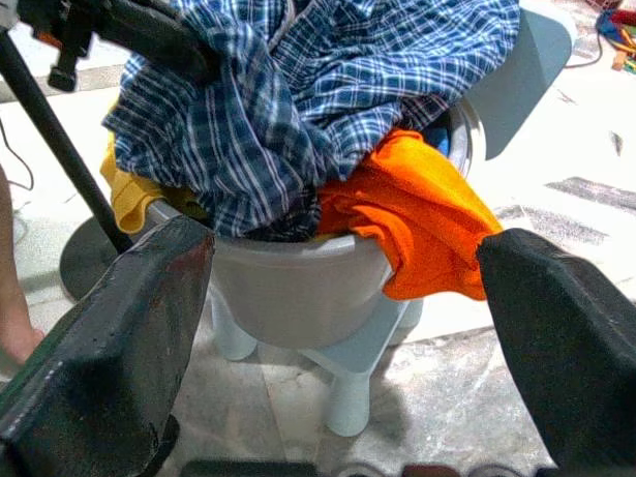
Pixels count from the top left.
Compute the depth of the spot at pixel x=627, y=171 in camera coordinates.
A. 120 centimeters
B. 40 centimeters
C. 57 centimeters
D. 83 centimeters
=> A.
Compute the depth of the spot at pixel x=143, y=141 in camera coordinates.
A. 229 centimeters
B. 63 centimeters
C. 120 centimeters
D. 33 centimeters
=> D.
Compute the depth of the spot at pixel x=422, y=120 in camera coordinates.
A. 53 centimeters
B. 38 centimeters
=> B.
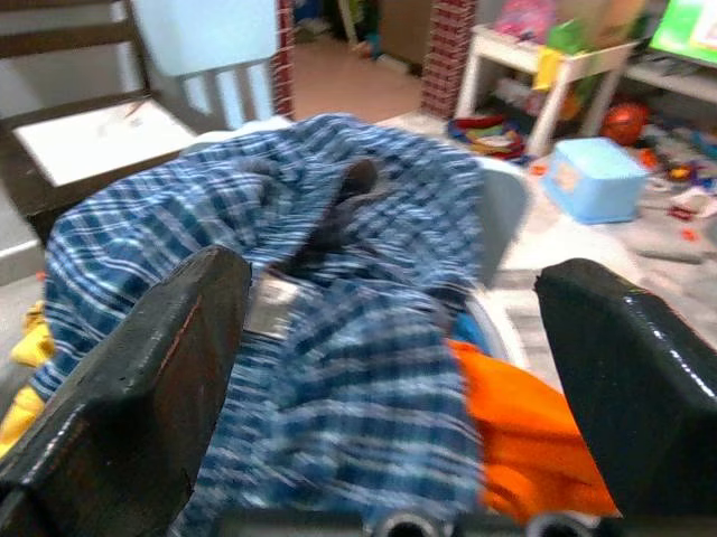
Compute the depth of the shirt at x=336, y=324 in camera coordinates.
A. 56 centimeters
B. 120 centimeters
C. 12 centimeters
D. 26 centimeters
=> D.
Compute the depth of the spot at pixel x=106, y=217 in camera coordinates.
A. 46 centimeters
B. 31 centimeters
=> B.
Compute the depth of the spot at pixel x=576, y=360 in camera coordinates.
A. 14 centimeters
B. 9 centimeters
=> B.
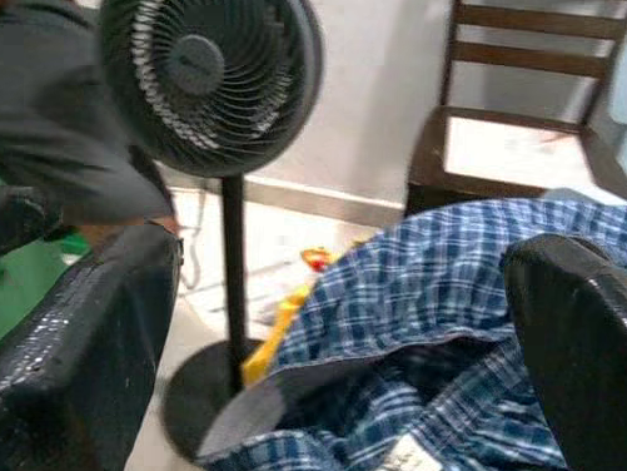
Compute the depth of the plaid shirt at x=467, y=322 in camera coordinates.
A. 34 centimeters
B. 23 centimeters
=> A.
Compute the depth of the spot at pixel x=93, y=138 in camera coordinates.
A. 62 centimeters
B. 120 centimeters
=> A.
Compute the depth of the spot at pixel x=61, y=188 in camera coordinates.
A. 106 centimeters
B. 324 centimeters
C. 61 centimeters
D. 186 centimeters
=> C.
